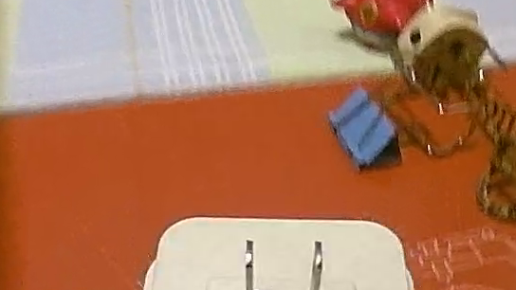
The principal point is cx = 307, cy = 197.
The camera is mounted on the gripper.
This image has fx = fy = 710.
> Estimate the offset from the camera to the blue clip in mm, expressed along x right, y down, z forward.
(41, -17, 358)
